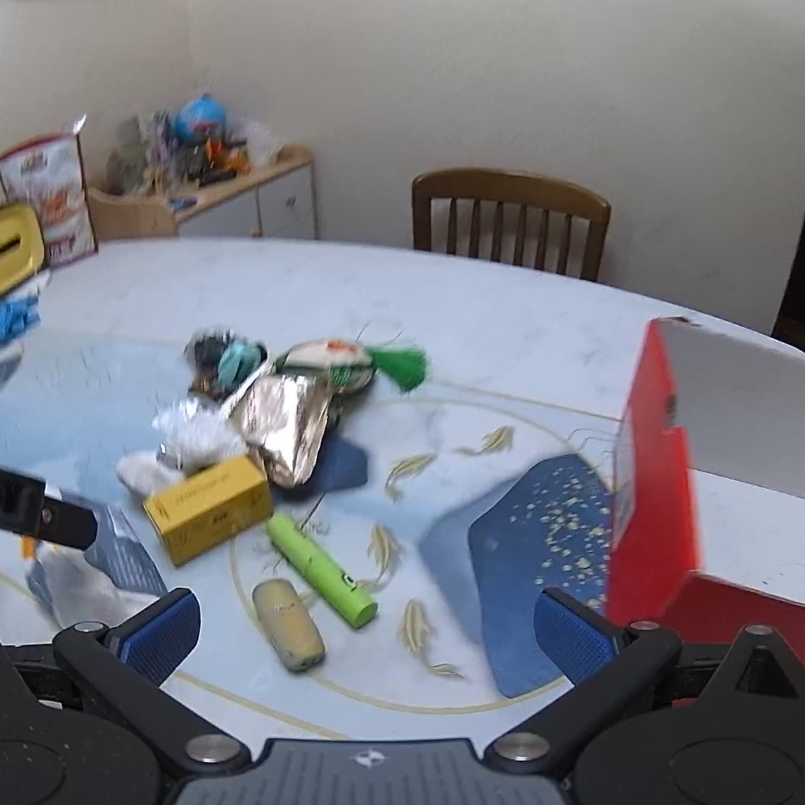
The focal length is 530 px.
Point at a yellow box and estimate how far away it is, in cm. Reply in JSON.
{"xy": [207, 505], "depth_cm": 28.5}
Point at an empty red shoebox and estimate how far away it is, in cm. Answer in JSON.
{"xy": [788, 532], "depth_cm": 28.7}
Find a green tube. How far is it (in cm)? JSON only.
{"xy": [320, 570], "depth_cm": 27.1}
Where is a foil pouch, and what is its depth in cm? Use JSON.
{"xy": [283, 427], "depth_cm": 34.0}
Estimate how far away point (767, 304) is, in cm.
103.6
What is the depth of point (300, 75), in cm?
104.8
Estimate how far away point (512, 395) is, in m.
0.412
